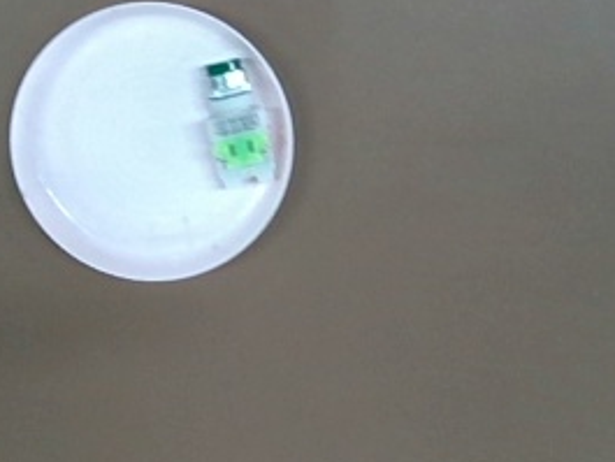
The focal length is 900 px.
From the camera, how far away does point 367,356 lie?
64.0 cm

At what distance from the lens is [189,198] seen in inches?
23.78

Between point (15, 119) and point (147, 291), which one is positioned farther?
point (147, 291)

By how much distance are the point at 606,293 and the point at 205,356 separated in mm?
280

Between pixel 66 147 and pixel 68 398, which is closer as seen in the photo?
pixel 66 147

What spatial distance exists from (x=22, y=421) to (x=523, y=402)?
353 mm

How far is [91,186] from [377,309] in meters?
0.213

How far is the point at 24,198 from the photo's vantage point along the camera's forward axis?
581 mm

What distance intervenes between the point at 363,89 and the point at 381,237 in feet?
0.335

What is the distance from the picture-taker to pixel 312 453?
2.146 ft

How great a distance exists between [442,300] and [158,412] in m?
0.212

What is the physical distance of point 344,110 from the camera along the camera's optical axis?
0.600m

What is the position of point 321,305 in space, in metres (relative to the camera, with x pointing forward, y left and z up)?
(0.630, -0.008, -0.050)

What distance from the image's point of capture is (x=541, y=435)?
0.662 meters

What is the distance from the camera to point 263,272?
2.039 feet

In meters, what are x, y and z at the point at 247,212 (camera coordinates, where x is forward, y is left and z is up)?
(0.606, 0.041, 0.013)

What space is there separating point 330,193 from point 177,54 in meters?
0.139

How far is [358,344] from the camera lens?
63.8cm

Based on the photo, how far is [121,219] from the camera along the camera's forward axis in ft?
1.981

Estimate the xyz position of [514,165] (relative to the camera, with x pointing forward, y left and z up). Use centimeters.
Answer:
(61.6, -13.8, 4.5)
